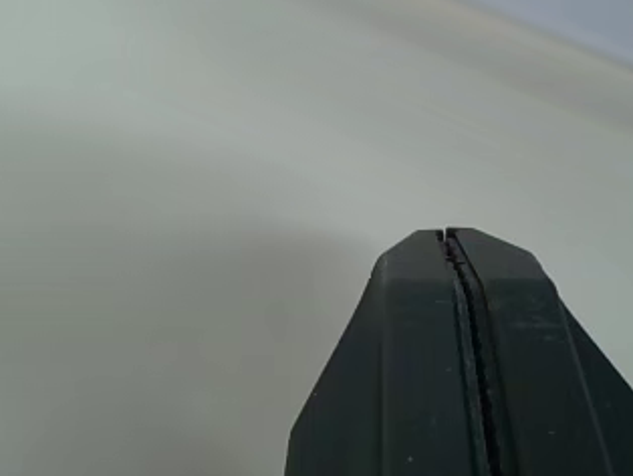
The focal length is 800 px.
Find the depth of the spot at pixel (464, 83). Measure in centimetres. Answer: approximately 16.0 cm
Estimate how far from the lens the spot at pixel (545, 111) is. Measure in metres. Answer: approximately 0.159 m
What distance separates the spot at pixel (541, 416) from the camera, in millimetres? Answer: approximately 63 mm
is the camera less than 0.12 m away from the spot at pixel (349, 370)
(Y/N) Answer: Y
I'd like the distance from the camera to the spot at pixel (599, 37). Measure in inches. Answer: approximately 6.3 in
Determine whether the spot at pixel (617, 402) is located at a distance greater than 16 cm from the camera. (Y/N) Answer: N
